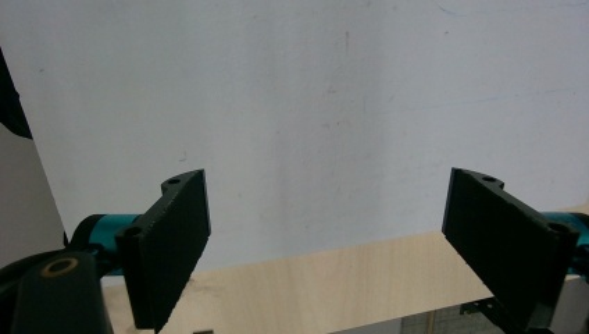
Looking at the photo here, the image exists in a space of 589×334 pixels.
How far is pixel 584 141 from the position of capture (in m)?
0.299

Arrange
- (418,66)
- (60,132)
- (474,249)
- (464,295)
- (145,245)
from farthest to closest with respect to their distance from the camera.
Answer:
(464,295), (418,66), (60,132), (474,249), (145,245)

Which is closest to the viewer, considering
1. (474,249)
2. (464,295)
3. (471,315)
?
(474,249)

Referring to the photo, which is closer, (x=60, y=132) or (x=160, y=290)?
(x=160, y=290)

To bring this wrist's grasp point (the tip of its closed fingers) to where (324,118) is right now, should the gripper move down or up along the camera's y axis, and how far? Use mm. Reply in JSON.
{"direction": "up", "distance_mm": 45}

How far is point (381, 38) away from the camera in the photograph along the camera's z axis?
9.36 inches

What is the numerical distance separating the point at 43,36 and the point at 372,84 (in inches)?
9.32

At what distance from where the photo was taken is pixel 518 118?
0.916 feet

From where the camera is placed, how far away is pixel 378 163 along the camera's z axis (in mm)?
267

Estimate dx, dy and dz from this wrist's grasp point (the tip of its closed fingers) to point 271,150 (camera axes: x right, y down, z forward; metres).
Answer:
(-0.027, -0.019, 0.135)

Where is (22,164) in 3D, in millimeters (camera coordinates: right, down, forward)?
(-708, -4, 783)

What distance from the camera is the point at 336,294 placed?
321mm

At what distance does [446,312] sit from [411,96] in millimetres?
1243

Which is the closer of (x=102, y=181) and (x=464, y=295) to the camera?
(x=102, y=181)

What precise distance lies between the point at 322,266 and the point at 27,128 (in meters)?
0.359

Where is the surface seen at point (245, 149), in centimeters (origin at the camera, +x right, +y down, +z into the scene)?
(-3.9, -1.4, 24.3)

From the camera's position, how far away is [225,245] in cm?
26.3

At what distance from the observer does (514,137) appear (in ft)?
0.931

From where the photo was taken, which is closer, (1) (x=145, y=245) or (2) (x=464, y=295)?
(1) (x=145, y=245)

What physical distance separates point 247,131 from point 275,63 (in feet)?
0.185

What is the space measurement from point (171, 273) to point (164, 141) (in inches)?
6.96

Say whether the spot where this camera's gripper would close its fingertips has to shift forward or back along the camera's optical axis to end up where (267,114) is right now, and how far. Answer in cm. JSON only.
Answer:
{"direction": "forward", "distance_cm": 12.6}

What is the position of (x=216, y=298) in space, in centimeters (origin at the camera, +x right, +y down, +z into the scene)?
(-7.7, 13.0, 29.7)

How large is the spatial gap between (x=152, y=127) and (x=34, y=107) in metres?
0.078

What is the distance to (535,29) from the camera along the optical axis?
0.258 m

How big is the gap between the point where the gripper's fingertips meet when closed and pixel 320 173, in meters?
0.148

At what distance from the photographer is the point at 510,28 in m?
0.254
